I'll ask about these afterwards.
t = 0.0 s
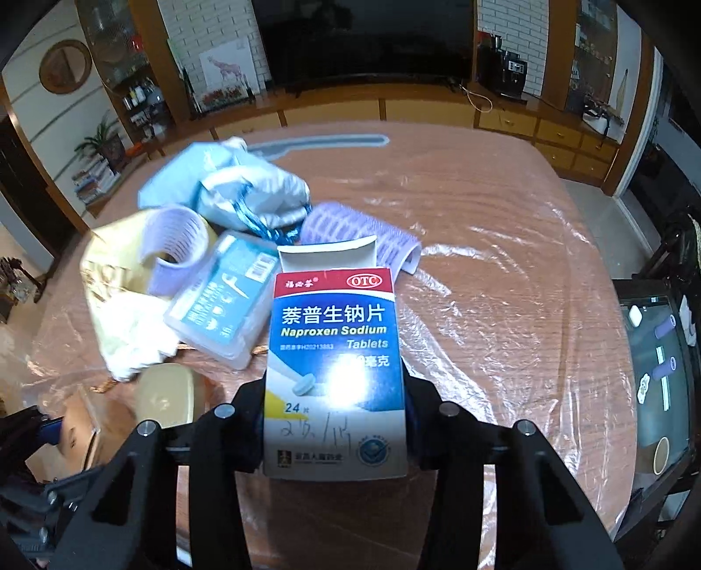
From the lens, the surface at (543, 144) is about 121 cm away.
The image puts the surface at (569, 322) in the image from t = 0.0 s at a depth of 14 cm.
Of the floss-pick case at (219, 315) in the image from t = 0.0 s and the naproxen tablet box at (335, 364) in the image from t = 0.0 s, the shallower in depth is the naproxen tablet box.
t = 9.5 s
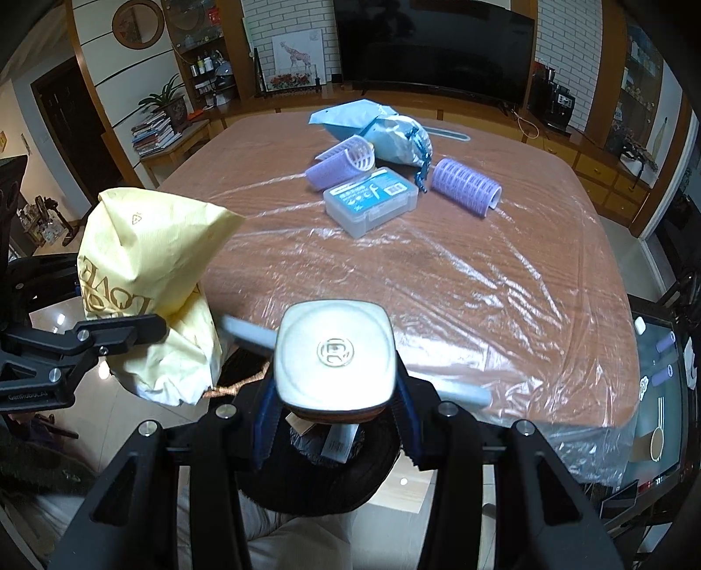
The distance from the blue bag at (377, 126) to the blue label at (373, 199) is 10 cm.
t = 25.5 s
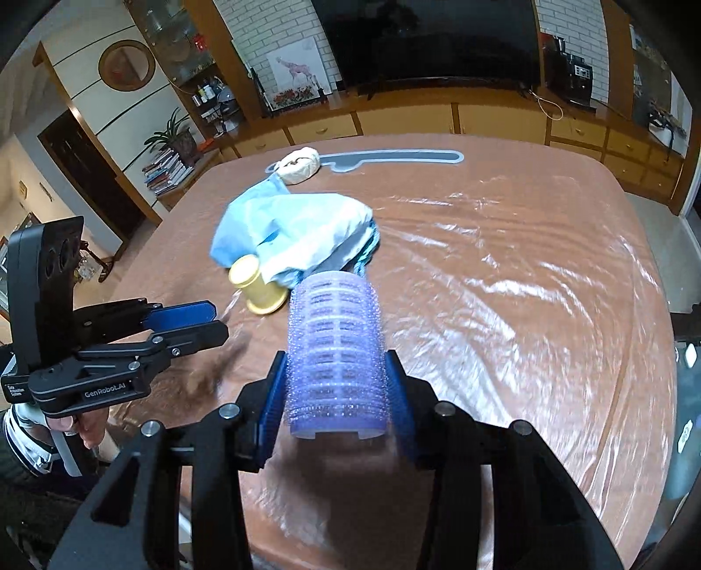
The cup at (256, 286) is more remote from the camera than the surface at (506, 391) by 5 cm.
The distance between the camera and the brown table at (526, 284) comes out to 15 cm.
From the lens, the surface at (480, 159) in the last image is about 24 cm away.
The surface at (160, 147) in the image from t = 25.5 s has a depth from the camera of 141 cm.
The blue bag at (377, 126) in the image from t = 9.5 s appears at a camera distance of 25 cm.
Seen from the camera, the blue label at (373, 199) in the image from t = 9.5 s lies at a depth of 23 cm.
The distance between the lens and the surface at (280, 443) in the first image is 8 cm.
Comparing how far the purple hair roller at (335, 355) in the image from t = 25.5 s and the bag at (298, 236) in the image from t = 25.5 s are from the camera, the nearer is the purple hair roller.
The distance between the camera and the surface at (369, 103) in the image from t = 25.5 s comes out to 123 cm.
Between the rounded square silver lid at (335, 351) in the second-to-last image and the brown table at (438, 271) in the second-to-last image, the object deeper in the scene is the brown table.
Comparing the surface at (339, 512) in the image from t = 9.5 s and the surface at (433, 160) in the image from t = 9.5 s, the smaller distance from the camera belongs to the surface at (339, 512) in the image from t = 9.5 s.
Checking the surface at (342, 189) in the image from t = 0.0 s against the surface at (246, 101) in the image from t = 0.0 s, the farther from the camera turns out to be the surface at (246, 101) in the image from t = 0.0 s.
